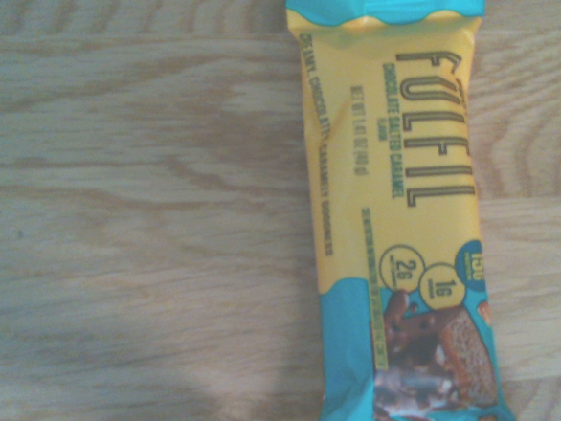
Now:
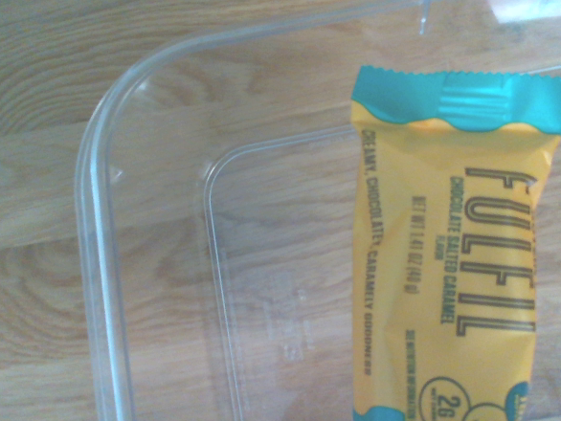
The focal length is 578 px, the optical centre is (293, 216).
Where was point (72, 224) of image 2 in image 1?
out of view
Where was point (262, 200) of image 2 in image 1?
out of view
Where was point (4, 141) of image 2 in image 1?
out of view
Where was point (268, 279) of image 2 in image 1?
out of view
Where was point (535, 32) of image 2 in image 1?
out of view
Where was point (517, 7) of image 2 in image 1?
out of view
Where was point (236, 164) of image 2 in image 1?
out of view
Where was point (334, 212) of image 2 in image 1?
out of view
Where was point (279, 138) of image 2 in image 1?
out of view
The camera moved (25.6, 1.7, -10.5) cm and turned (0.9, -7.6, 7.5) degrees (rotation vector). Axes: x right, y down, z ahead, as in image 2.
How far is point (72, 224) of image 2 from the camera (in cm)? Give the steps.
In image 1: out of view, so can't triangulate
Estimated depth ~ 25.8 cm
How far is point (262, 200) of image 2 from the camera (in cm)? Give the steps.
In image 1: out of view, so can't triangulate
Estimated depth ~ 25.3 cm
